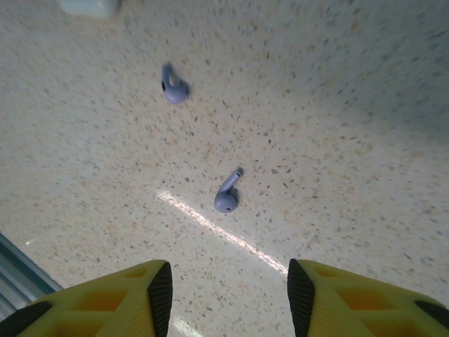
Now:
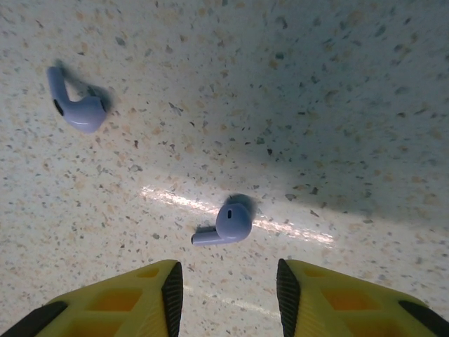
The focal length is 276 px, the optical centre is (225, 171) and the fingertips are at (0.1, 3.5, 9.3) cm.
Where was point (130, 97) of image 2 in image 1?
[201, 92]
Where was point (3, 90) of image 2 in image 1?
[131, 69]
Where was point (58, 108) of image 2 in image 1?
[163, 86]
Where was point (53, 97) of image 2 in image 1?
[162, 80]
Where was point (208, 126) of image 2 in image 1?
[240, 118]
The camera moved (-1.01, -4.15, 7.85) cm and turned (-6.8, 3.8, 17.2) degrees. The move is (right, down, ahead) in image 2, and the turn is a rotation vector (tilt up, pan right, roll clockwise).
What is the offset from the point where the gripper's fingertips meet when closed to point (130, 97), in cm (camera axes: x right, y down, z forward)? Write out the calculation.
Match in image 1: (201, 92)
Lens distortion: small
With the camera's turn undone = (201, 92) rotated by (6.8, -3.8, -17.2) degrees = (153, 69)
Disparity in y = 69 - 97 = -28 px
Pixels from centre = 69 - 171 = -102 px
Depth = (focal length * move down - pixels from centre * move ahead) / disparity = (276 * (-4.15) - (-102) * 7.85) / (-28) = (-1145.4 - (-800.7)) / (-28) = -344.7 / (-28) = 12.3 cm
Right of the camera = (x - centre x) * depth / focal length = (130 - 225) * 12.3 / 276 = -4.2 cm
Down from the camera = (y - centre y) * depth / focal length = (97 - 171) * 12.3 / 276 = -3.3 cm
From the fingertips = (right, down, depth) - fingertips = (-4.2, -3.3, 12.3) - (0.1, 3.5, 9.3) = (-4.3, -6.8, 3.0) cm
Is that point where the fingertips would close? no
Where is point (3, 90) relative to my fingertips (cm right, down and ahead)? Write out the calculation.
Match in image 1: (131, 69)
Lens distortion: small
With the camera's turn undone = (131, 69) rotated by (6.8, -3.8, -17.2) degrees = (72, 65)
Disparity in x = 72 - 3 = 69 px
Pixels from centre = 72 - 225 = -153 px
Depth = (focal length * move right - pixels from centre * move ahead) / disparity = (276 * (-1.01) - (-153) * 7.85) / 69 = (-278.76 - (-1201.05)) / 69 = 922.29 / 69 = 13.4 cm
Right of the camera = (x - centre x) * depth / focal length = (3 - 225) * 13.4 / 276 = -10.8 cm
Down from the camera = (y - centre y) * depth / focal length = (90 - 171) * 13.4 / 276 = -3.9 cm
From the fingertips = (right, down, depth) - fingertips = (-10.8, -3.9, 13.4) - (0.1, 3.5, 9.3) = (-10.9, -7.4, 4.1) cm
Is that point where the fingertips would close? no
